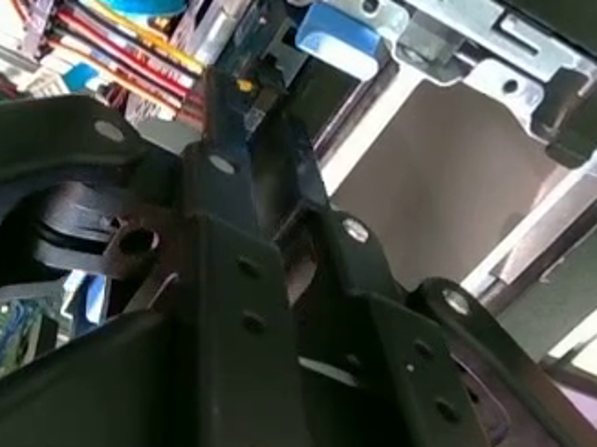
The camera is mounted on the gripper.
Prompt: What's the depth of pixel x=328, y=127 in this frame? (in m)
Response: The depth is 0.165 m.

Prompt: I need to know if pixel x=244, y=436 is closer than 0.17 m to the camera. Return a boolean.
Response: true

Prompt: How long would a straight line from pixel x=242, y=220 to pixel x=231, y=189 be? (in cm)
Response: My estimate is 0.9 cm.

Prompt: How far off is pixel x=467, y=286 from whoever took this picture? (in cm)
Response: That's 17.6 cm.

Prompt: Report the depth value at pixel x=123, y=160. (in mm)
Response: Close to 104 mm.

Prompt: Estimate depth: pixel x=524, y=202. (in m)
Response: Roughly 0.188 m from the viewpoint.

